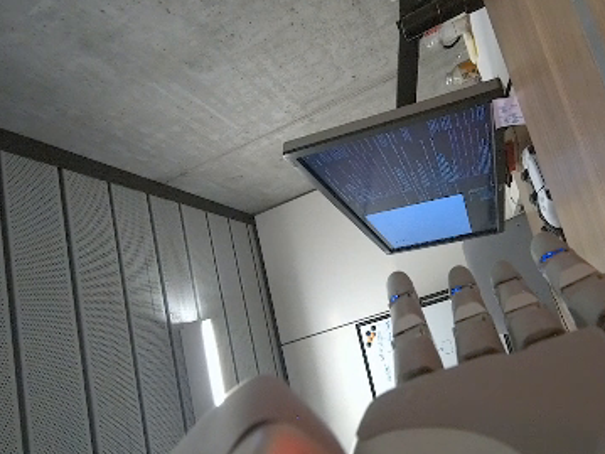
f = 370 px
**Between the point at (324, 289) and the point at (524, 80), which is at greater depth?
(a) the point at (524, 80)
(b) the point at (324, 289)**
(b) the point at (324, 289)

**Depth ordering question: the point at (396, 139) in front of the point at (341, 277) relative to the camera?
(a) No
(b) Yes**
(b) Yes

**what depth is the point at (241, 4) at
(a) 5.05 m
(b) 1.28 m
(c) 0.65 m
(d) 2.55 m**
(b) 1.28 m

